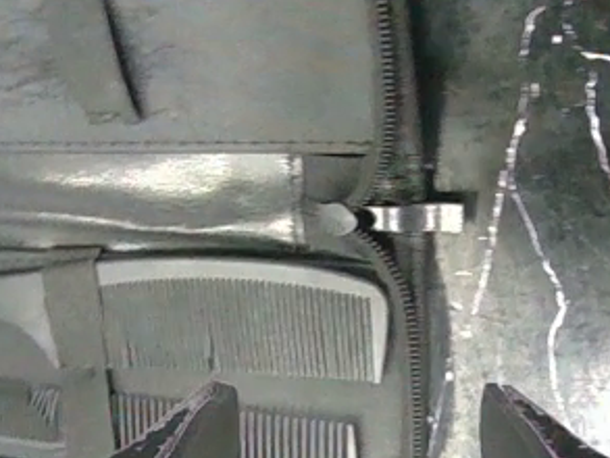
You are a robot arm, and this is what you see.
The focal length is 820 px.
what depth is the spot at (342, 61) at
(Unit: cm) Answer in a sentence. The distance between the lens and the spot at (342, 61) is 20.0 centimeters.
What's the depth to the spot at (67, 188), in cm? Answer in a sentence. The spot at (67, 188) lies at roughly 25.0 centimeters from the camera.
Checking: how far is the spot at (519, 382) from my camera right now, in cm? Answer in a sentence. From the viewpoint of this photo, the spot at (519, 382) is 22.3 centimeters away.
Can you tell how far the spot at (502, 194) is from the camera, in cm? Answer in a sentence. The distance from the camera to the spot at (502, 194) is 21.4 centimeters.
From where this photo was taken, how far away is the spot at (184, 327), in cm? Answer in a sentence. The distance between the lens and the spot at (184, 327) is 24.4 centimeters.
